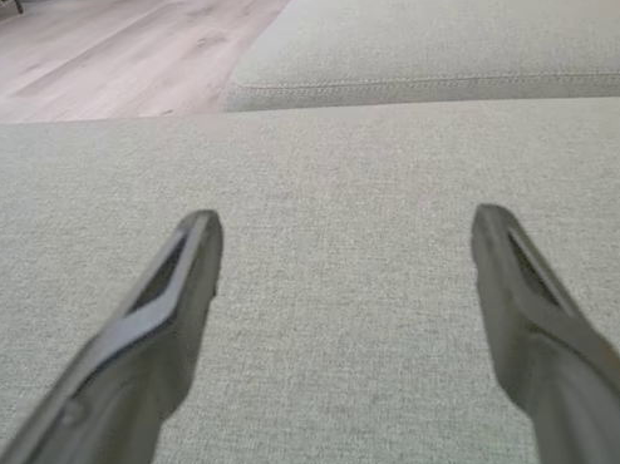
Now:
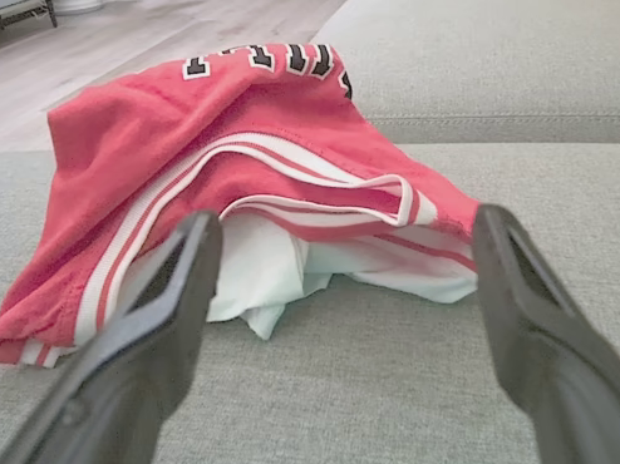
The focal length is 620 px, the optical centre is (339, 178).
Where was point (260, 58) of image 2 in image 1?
moved
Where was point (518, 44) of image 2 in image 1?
[482, 10]
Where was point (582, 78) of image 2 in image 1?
[543, 40]
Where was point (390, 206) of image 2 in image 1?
moved
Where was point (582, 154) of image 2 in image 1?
[538, 105]
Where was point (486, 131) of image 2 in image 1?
[450, 93]
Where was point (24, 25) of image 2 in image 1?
out of view
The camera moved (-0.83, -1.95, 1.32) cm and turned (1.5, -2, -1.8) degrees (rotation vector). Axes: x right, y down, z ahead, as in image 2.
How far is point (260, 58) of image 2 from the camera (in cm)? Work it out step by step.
Match in image 1: it moved, so can't triangulate
Depth: about 30.2 cm
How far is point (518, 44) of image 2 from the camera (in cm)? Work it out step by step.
Match in image 1: (482, 10)
Lens distortion: small
Corrected for the turn = (482, 10) rotated by (-1.5, 2, 1.8) degrees = (509, 31)
Disparity in y = 31 - 44 = -13 px
Pixels from centre = 31 - 178 = -147 px
Depth = (focal length * move down - pixels from centre * move ahead) / disparity = (620 * (-1.95) - (-147) * 1.32) / (-13) = (-1209 - (-194.04)) / (-13) = -1014.96 / (-13) = 78.1 cm
